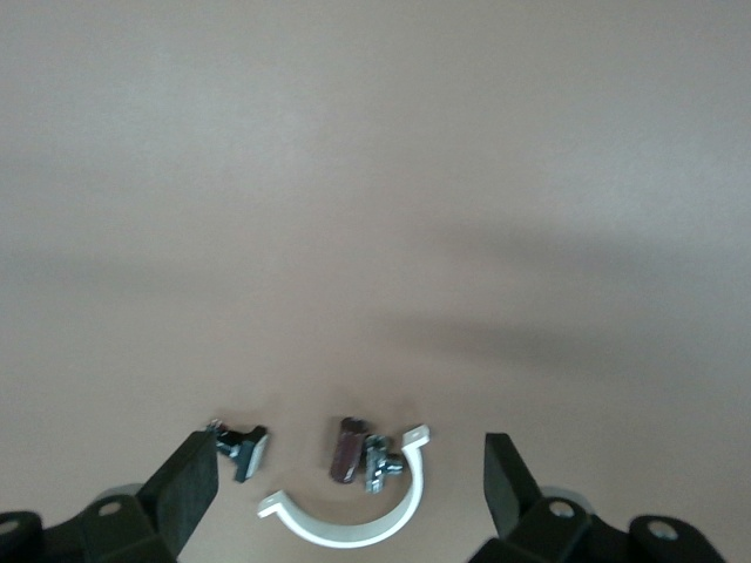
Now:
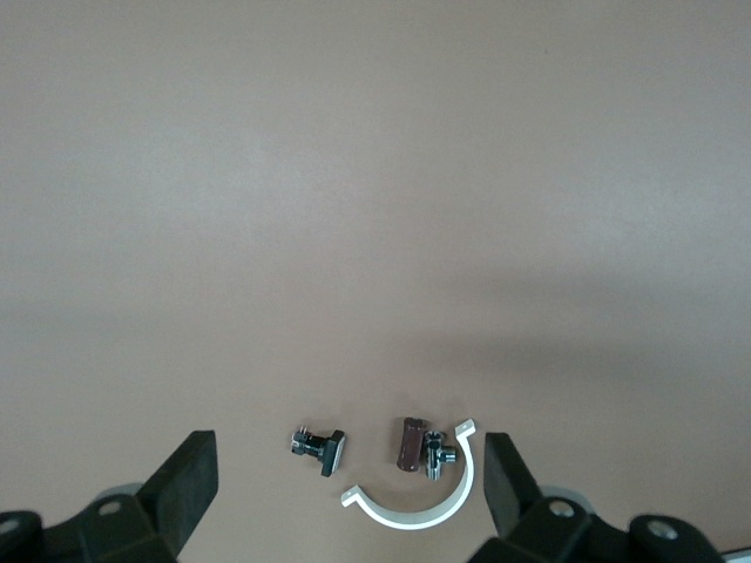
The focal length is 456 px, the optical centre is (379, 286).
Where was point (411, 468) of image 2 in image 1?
[345, 479]
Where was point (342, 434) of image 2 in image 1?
[264, 431]
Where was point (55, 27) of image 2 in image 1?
out of view
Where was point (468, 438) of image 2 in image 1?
[420, 448]
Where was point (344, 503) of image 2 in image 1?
[261, 513]
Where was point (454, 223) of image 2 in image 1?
[424, 176]
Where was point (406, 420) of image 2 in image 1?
[344, 421]
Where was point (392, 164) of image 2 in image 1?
[346, 88]
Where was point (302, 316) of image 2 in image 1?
[219, 282]
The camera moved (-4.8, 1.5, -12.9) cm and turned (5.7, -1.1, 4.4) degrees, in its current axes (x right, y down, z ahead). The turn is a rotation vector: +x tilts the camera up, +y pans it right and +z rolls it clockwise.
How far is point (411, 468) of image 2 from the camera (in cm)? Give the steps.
In image 1: (345, 479)
Lens distortion: small
With the camera's turn undone = (345, 479) rotated by (-5.7, 1.1, -4.4) degrees = (370, 537)
Disparity in y = 537 - 468 = 69 px
Pixels from centre = 537 - 286 = 251 px
Depth = (focal length * move down - pixels from centre * move ahead) / disparity = (456 * 1.5 - 251 * (-12.9)) / 69 = (684 - (-3237.9)) / 69 = 3921.9 / 69 = 56.8 cm
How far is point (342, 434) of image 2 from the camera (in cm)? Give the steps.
In image 1: (264, 431)
Lens distortion: small
With the camera's turn undone = (264, 431) rotated by (-5.7, 1.1, -4.4) degrees = (283, 490)
Disparity in x = 283 - 342 = -59 px
Pixels from centre = 283 - 379 = -96 px
Depth = (focal length * move right - pixels from centre * move ahead) / disparity = (456 * (-4.8) - (-96) * (-12.9)) / (-59) = (-2188.8 - 1238.4) / (-59) = -3427.2 / (-59) = 58.1 cm
